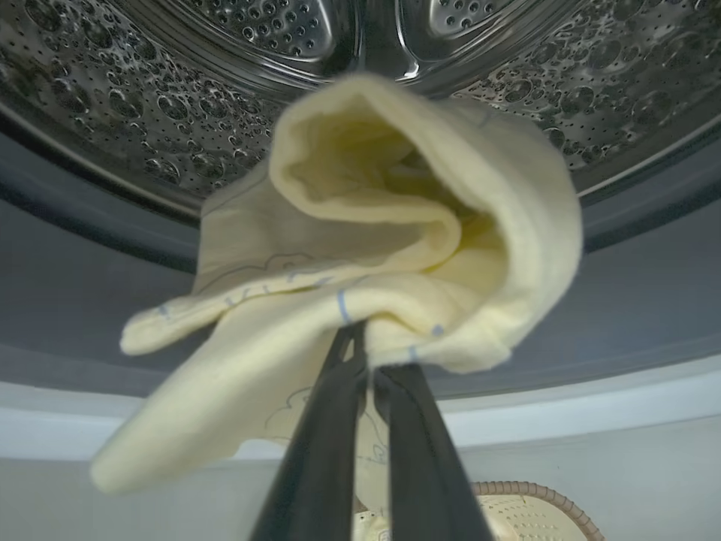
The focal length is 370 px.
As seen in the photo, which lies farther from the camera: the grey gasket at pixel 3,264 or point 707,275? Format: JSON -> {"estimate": "point 707,275"}
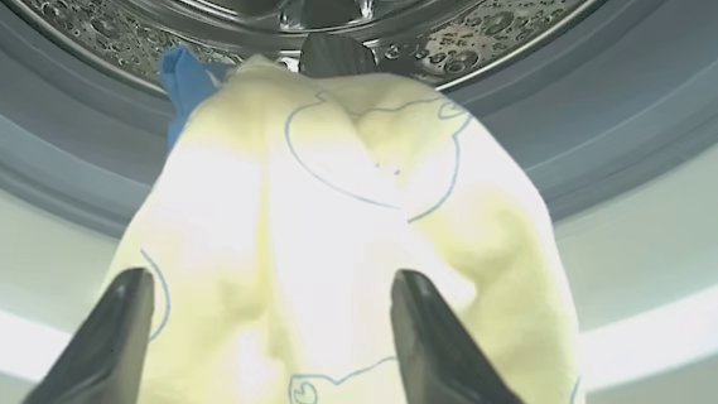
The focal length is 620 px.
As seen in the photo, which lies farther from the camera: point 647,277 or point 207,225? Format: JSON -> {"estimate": "point 647,277"}
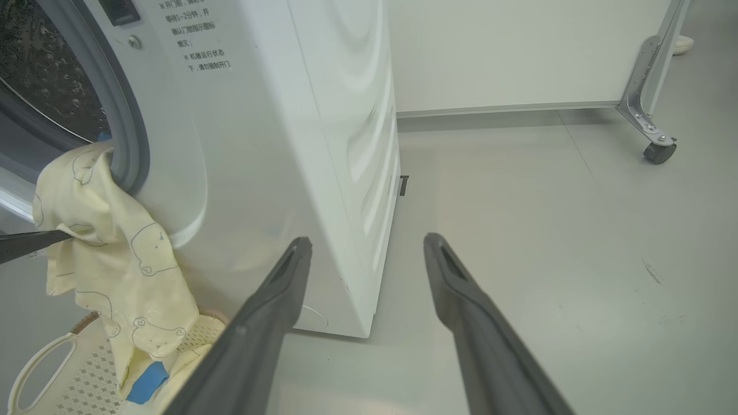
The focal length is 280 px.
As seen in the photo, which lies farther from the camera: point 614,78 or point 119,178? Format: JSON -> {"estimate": "point 614,78"}
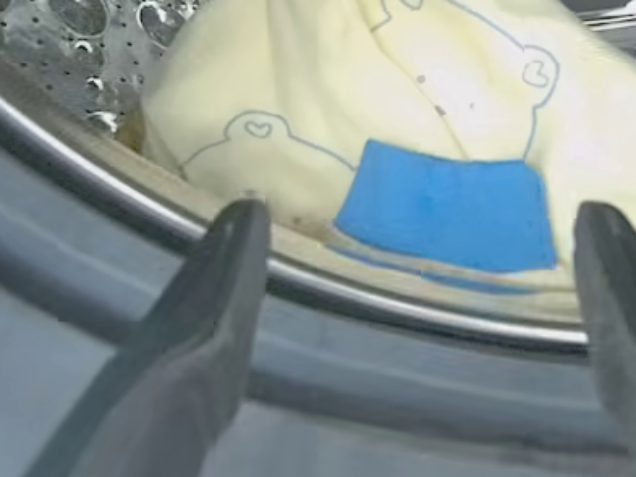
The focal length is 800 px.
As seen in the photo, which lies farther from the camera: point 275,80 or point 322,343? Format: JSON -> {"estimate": "point 275,80"}
